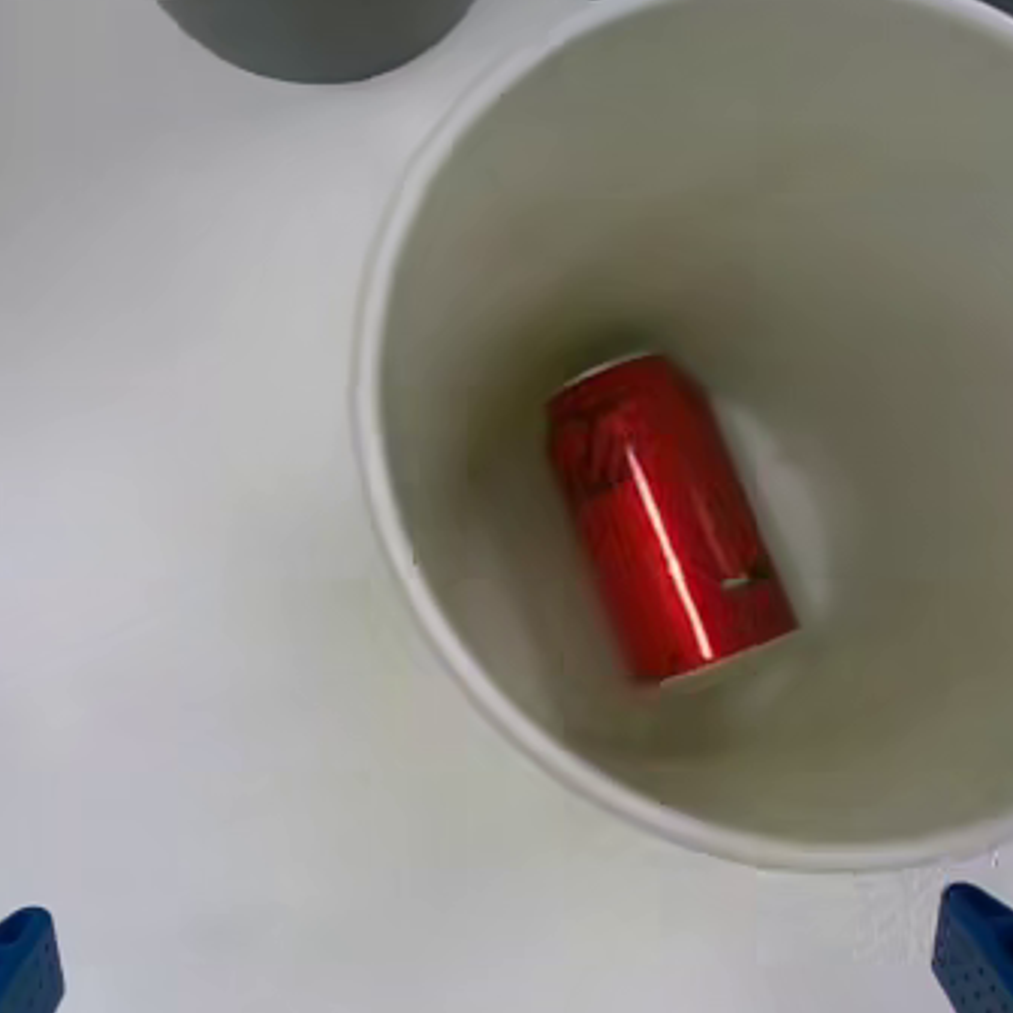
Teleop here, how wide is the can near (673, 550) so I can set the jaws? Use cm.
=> 5.9
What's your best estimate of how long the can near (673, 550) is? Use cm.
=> 12.2
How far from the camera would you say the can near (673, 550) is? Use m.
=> 0.413
